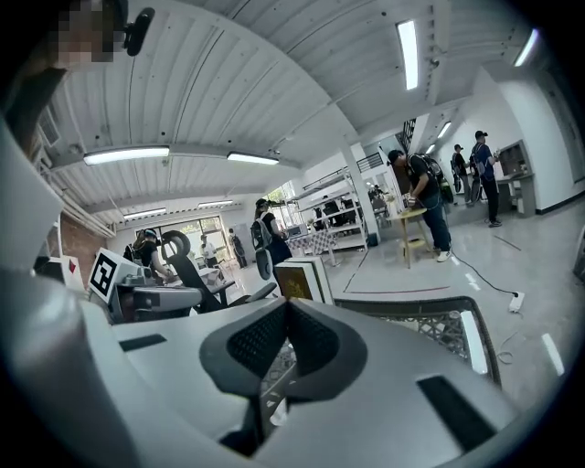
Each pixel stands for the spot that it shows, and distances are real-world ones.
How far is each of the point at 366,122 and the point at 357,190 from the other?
1.673 metres

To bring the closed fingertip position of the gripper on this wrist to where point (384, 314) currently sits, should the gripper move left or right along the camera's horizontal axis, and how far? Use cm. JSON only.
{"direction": "right", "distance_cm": 30.5}

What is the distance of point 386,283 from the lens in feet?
4.777

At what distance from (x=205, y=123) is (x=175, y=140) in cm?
57.3

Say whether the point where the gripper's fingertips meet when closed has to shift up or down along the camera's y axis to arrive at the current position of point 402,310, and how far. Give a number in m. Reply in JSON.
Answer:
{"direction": "down", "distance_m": 0.196}

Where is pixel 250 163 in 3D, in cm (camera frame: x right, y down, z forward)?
(-102.0, -169.6, 316.7)

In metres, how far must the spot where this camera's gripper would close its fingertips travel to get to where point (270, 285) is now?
0.860

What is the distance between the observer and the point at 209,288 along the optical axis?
4.285 feet

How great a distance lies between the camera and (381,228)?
3.174 meters

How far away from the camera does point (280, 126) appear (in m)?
2.212

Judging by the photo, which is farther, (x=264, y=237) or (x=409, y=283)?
(x=264, y=237)

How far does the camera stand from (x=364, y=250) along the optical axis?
2896mm

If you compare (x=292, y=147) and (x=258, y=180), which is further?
(x=258, y=180)

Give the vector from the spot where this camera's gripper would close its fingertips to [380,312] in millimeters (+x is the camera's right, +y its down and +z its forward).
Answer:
(300, 215, 264)

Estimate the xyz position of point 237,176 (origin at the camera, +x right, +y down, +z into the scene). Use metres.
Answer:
(-1.552, -1.542, 3.628)

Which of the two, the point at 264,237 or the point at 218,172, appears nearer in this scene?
the point at 264,237

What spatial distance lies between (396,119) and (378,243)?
2.990m

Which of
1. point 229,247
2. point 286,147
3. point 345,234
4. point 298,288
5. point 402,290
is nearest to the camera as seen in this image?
point 298,288

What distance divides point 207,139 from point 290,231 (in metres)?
2.304

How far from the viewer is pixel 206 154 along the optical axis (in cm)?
202.1

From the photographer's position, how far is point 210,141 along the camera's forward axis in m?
1.981

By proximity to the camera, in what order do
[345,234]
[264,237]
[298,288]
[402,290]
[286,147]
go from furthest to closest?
[345,234] → [286,147] → [264,237] → [402,290] → [298,288]

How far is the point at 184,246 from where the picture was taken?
640 millimetres

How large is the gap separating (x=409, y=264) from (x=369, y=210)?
188.4 centimetres

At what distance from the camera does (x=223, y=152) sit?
2.279 metres

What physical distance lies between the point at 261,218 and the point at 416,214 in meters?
2.070

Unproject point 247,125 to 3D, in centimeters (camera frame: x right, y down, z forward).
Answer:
(-75.7, -179.4, 195.3)
